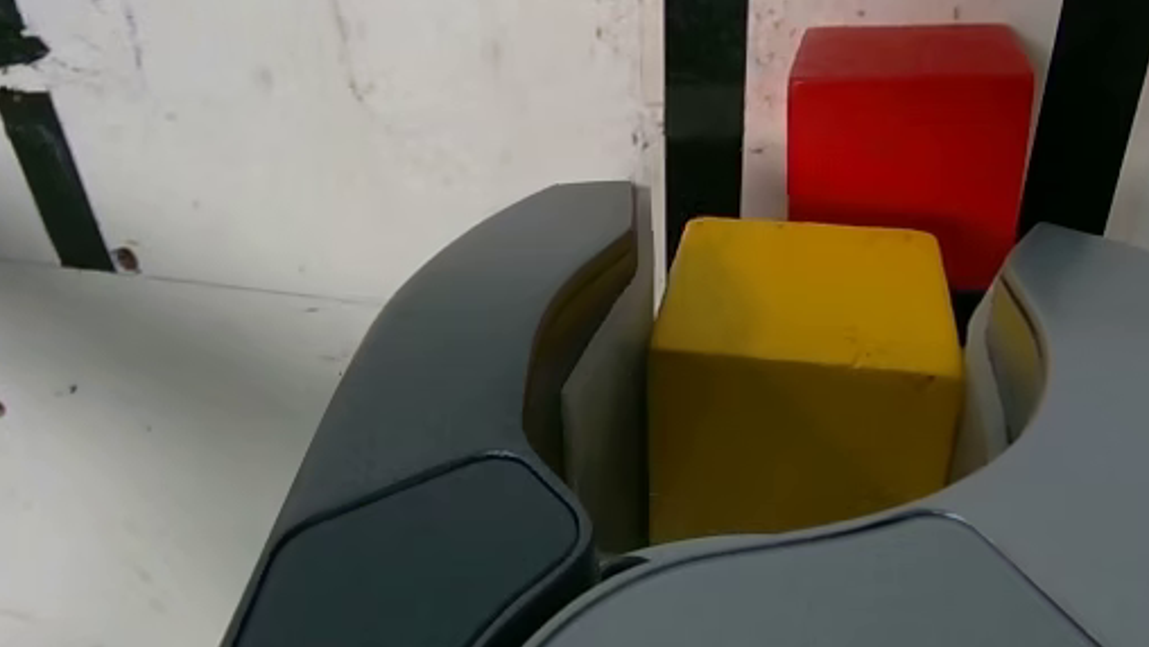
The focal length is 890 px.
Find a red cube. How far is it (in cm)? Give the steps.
Location: (910, 121)
Opposite edges: (788, 157), (1025, 157)
Size in the image = 1025 − 788 = 237 px
Physical size ≈ 3.9 cm
Depth = focal length × physical size ÷ size in the image = 890 × 3.9 ÷ 237 = 14.6 cm
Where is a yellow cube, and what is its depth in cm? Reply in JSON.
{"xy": [804, 383], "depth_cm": 11.1}
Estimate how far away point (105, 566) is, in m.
0.350
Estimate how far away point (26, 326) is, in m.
0.289
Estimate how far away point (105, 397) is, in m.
0.298
